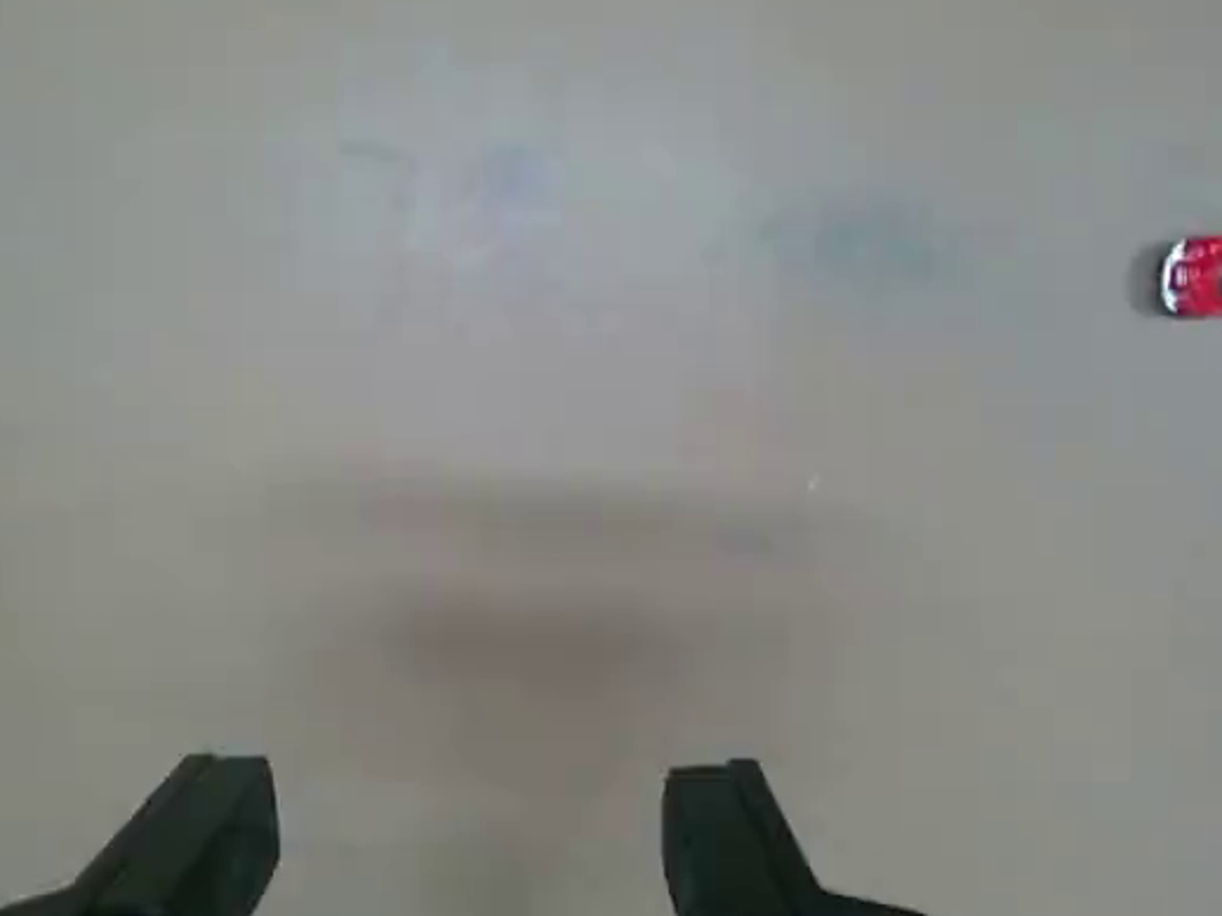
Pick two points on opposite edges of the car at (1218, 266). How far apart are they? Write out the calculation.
Real span ≈ 4.6 cm
Edges: (1218, 236), (1218, 316)
Apparent span = 316 - 236 = 80 px
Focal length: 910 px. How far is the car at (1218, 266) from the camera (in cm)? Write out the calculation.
Depth = focal length · real span / apparent span = 910 · 4.6 / 80 = 52.3 cm
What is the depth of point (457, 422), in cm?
54.7
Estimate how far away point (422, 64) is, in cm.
51.3
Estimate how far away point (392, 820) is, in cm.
58.8
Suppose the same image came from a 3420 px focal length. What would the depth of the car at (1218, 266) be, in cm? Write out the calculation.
Depth = focal length · real span / apparent span = 3420 · 4.6 / 80 = 196.6 cm
